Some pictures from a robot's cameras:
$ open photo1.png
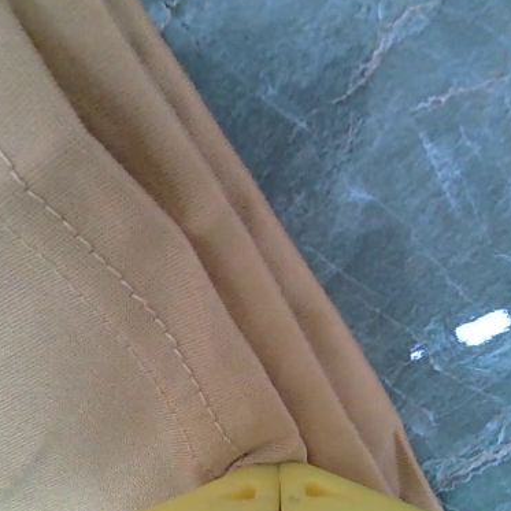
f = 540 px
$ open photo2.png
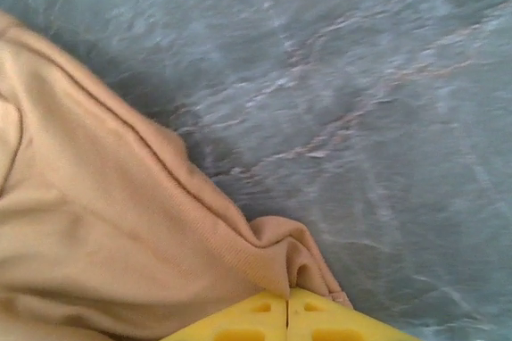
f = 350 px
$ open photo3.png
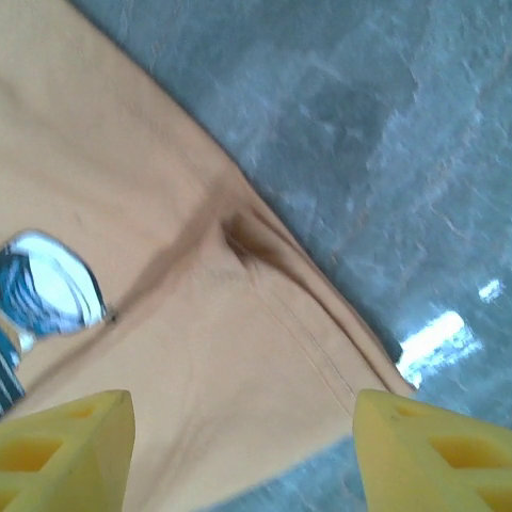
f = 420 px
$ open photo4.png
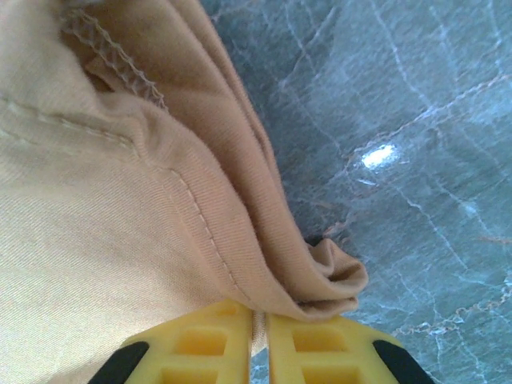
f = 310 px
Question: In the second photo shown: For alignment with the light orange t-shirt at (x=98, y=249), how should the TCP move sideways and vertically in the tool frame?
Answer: 53 mm to the left, then 12 mm up.

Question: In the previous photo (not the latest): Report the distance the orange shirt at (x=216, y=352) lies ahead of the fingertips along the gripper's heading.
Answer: Approximately 72 mm.

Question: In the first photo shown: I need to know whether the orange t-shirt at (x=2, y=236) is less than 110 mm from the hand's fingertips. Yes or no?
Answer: Yes.

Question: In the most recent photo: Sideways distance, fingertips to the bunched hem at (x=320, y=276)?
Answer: 14 mm to the right.

